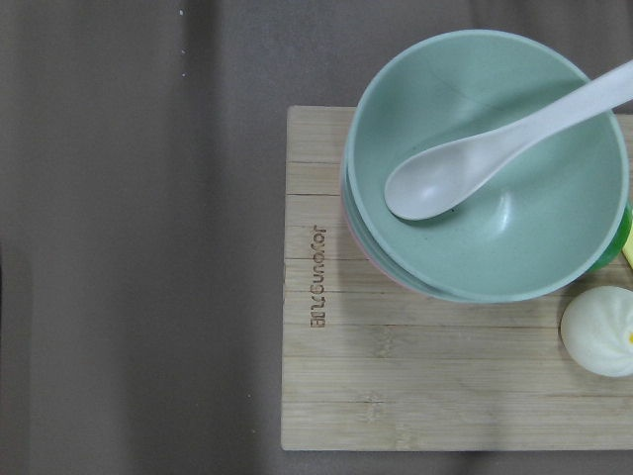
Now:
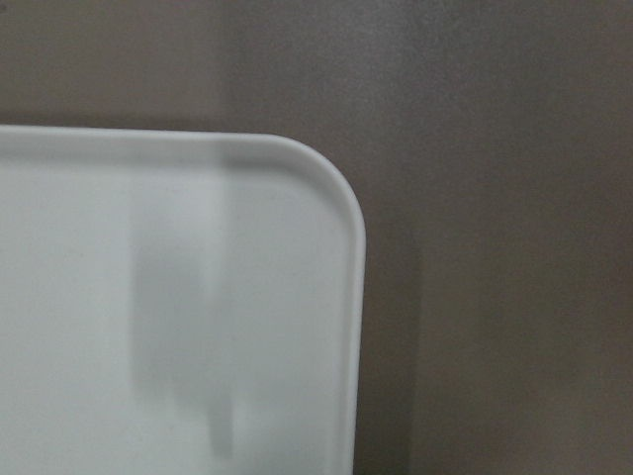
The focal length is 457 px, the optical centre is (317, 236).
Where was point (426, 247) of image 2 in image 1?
[33, 264]
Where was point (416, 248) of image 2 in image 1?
[28, 265]
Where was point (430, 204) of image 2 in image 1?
[34, 243]
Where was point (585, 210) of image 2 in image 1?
[104, 242]
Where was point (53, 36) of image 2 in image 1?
out of view
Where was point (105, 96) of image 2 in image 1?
out of view
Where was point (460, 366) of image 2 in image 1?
[51, 320]
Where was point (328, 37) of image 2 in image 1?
out of view
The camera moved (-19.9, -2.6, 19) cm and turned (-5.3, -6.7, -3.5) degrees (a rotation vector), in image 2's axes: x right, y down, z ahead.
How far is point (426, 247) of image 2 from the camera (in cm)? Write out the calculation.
Same point in image 1: (33, 264)
Lens distortion: small
With the camera's turn undone = (33, 264) rotated by (5.3, 6.7, 3.5) degrees = (102, 206)
Disparity in x = 102 - 426 = -324 px
Pixels from centre = 102 - 317 = -215 px
Depth = (focal length × move right - pixels from centre × move ahead) / disparity = (457 × (-19.9) - (-215) × 19) / (-324) = (-9094.3 - (-4085)) / (-324) = -5009.3 / (-324) = 15.5 cm
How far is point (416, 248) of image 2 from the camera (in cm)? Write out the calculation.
Same point in image 1: (28, 265)
Lens distortion: small
With the camera's turn undone = (28, 265) rotated by (5.3, 6.7, 3.5) degrees = (98, 207)
Disparity in x = 98 - 416 = -318 px
Pixels from centre = 98 - 317 = -219 px
Depth = (focal length × move right - pixels from centre × move ahead) / disparity = (457 × (-19.9) - (-219) × 19) / (-318) = (-9094.3 - (-4161)) / (-318) = -4933.3 / (-318) = 15.5 cm
